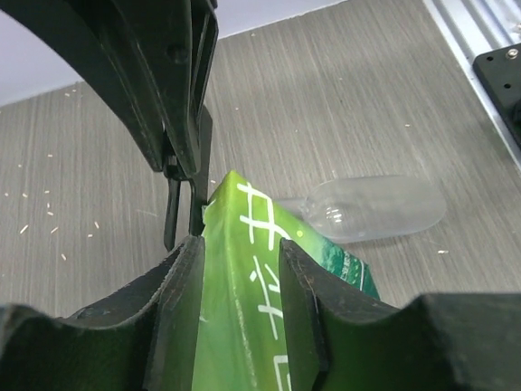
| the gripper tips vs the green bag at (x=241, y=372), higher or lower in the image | higher |
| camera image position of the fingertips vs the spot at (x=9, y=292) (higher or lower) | higher |
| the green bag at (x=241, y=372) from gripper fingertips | 2.1 inches |
